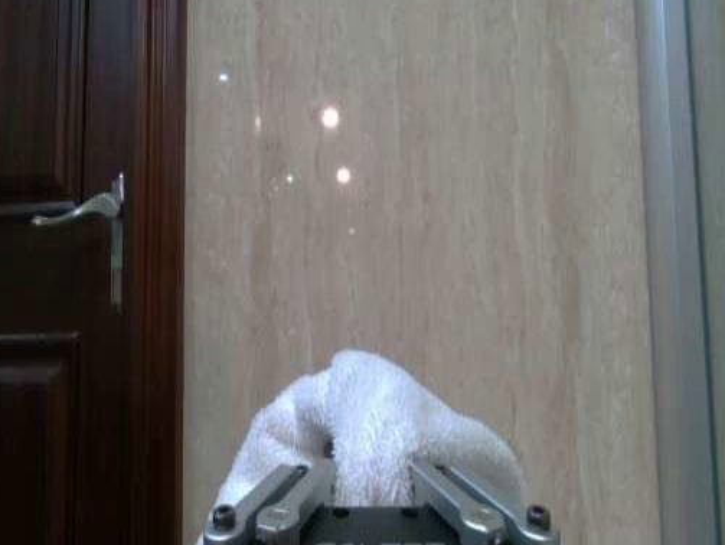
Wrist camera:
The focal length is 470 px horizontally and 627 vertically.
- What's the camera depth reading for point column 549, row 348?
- 49.3cm.
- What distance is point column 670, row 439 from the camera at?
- 46.4cm.
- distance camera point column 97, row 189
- 63.1cm.
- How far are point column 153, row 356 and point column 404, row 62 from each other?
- 36.6cm.
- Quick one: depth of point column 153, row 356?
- 49.0cm.
